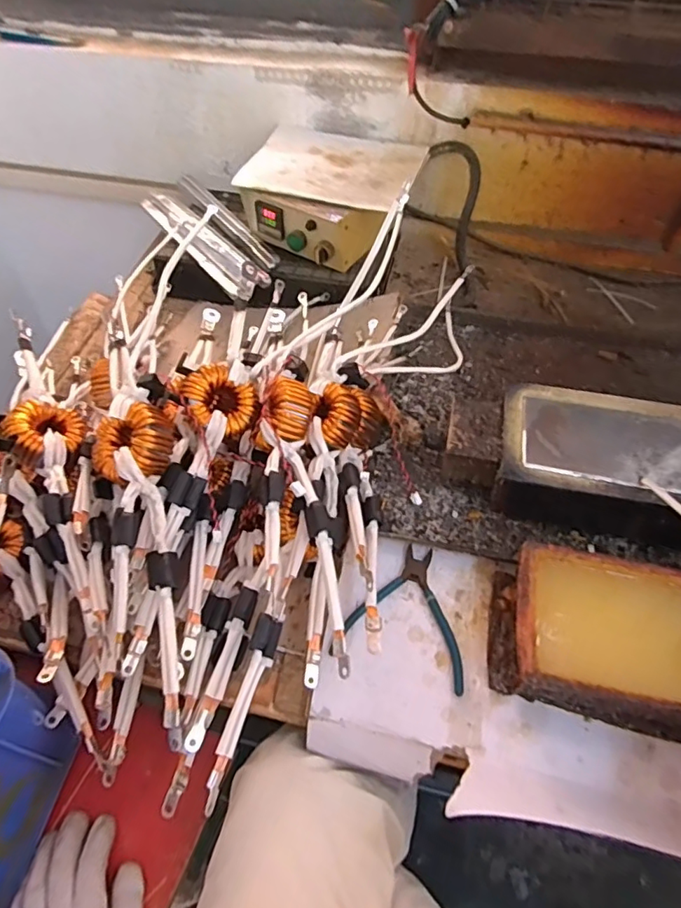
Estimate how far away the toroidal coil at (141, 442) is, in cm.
52.7
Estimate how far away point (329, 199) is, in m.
0.805
